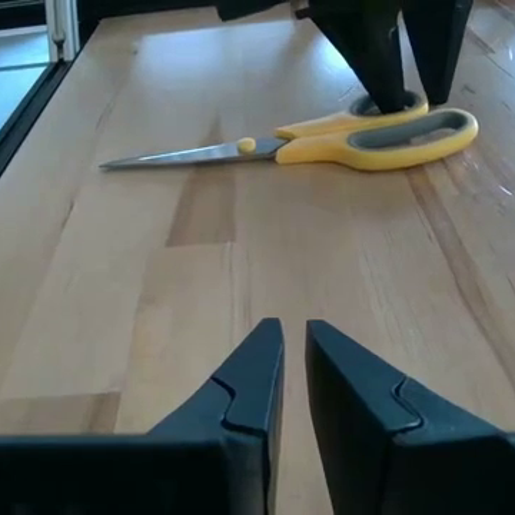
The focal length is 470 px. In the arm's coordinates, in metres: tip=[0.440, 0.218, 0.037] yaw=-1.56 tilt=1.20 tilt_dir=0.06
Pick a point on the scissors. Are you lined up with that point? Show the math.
Scissors: pixel (359, 140)
Where the gripper would land, going straight down: (307, 428)
Gap right in the picture ≈ 0.038 m
Gap up in the picture ≈ 0.144 m
Picture right, in the arm's axes = (cos(yaw), sin(yaw)) = (cos(-1.56), sin(-1.56)) = (0.011, -1.000)
Picture up, in the arm's axes = (-sin(yaw), cos(yaw)) = (1.000, 0.011)
Move = gap right × picture right + gap up × picture up = 0.038 × (0.011, -1.000) + 0.144 × (1.000, 0.011) = (0.144, -0.036) m
Goal = tip + move = (0.440, 0.218) + (0.144, -0.036) = (0.584, 0.182) m
Distance to move = √(0.144² + (-0.036)²) = 0.148 m
Lined up (within 0.02 m)? 0.148 ≥ 0.02, so no
